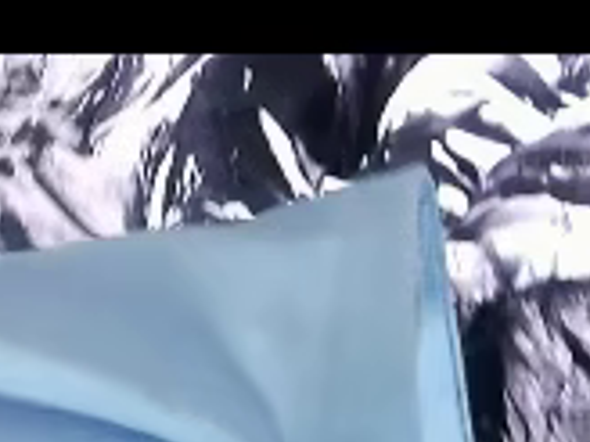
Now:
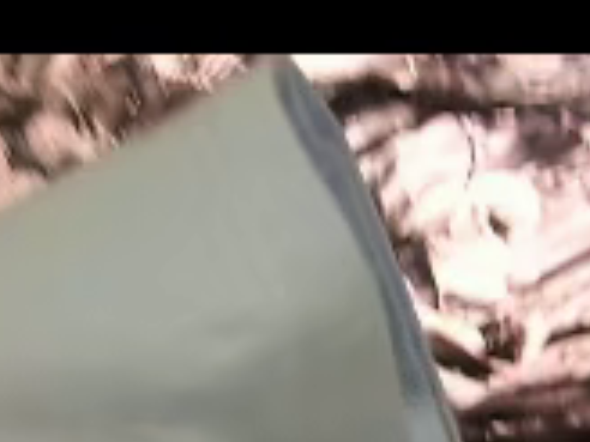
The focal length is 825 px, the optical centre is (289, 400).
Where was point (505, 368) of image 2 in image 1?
[582, 121]
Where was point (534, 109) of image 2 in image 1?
out of view
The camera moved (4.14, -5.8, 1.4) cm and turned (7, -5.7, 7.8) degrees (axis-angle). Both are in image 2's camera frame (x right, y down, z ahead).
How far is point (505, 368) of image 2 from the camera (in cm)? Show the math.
Same point in image 1: (582, 121)
Lens distortion: small
With the camera's turn undone = (582, 121) rotated by (-7, 5.7, -7.8) degrees = (631, 179)
Parallax in y = 179 - 368 = -189 px
Pixels from centre = 179 - 400 = -221 px
Depth = (focal length * move down - pixels from centre * move ahead) / parallax = (825 * (-5.8) - (-221) * 1.4) / (-189) = (-4785 - (-309.4)) / (-189) = -4475.6 / (-189) = 23.7 cm
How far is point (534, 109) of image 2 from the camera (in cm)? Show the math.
Same point in image 1: out of view, so can't triangulate
Depth by eye: about 21.4 cm
